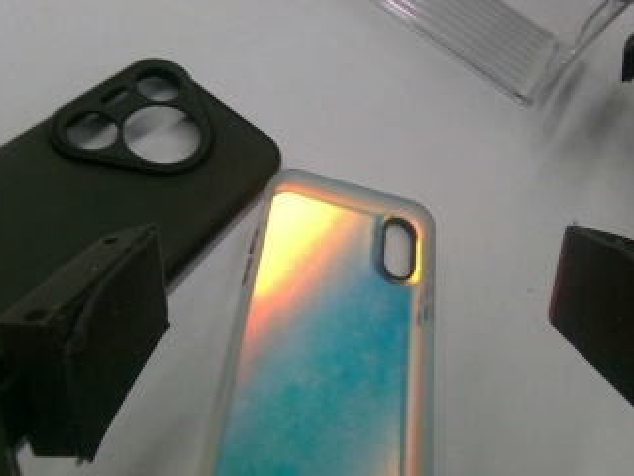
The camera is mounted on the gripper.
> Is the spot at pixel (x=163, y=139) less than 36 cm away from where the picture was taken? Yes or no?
yes
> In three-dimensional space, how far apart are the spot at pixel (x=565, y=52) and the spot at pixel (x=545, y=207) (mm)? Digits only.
149
